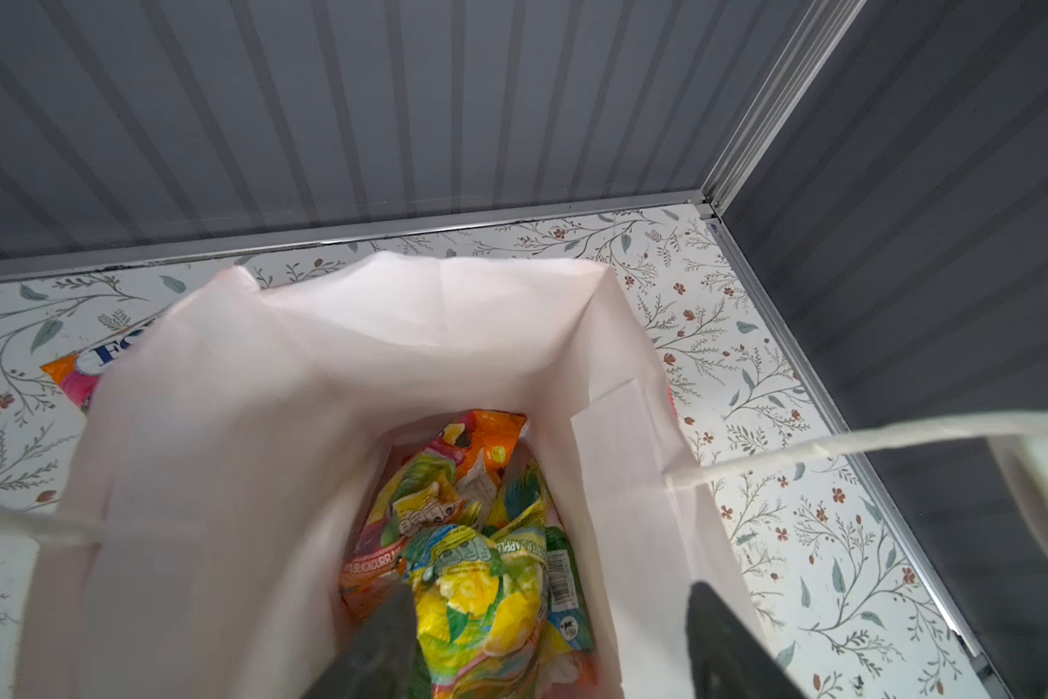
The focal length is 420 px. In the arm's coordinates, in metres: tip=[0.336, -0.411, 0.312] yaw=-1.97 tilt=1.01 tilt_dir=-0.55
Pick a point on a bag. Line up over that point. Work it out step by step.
Bag: pixel (469, 317)
Spot straight below the gripper: (469, 620)
Offset right in the picture ≈ -0.025 m
Offset up in the picture ≈ 0.101 m
Picture right, in the arm's axes = (cos(yaw), sin(yaw)) = (cos(-1.97), sin(-1.97)) = (-0.389, -0.921)
Picture up, in the arm's axes = (-sin(yaw), cos(yaw)) = (0.921, -0.389)
Move = offset right * picture right + offset up * picture up = -0.025 * (-0.389, -0.921) + 0.101 * (0.921, -0.389) = (0.103, -0.016) m
New position = tip + move = (0.336, -0.411) + (0.103, -0.016) = (0.439, -0.427) m
Distance to move = sqrt(0.103^2 + (-0.016)^2) = 0.104 m
Lined up before moving (within 0.02 m)? 0.104 >= 0.02, so no
